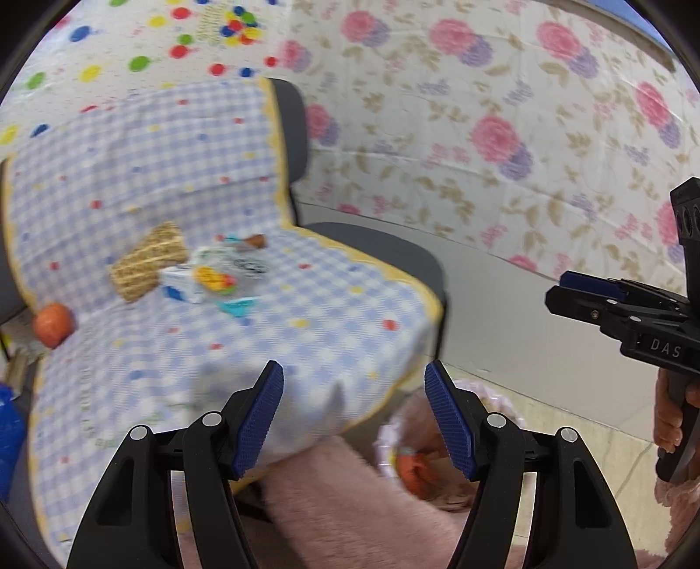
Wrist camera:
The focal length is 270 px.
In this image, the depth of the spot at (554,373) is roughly 61.6 cm.
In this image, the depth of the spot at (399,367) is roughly 29.9 cm.
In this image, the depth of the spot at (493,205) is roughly 53.2 cm.
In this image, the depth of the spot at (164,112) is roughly 29.8 cm.
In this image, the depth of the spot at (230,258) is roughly 34.8 cm.
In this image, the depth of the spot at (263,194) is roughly 49.6 cm.
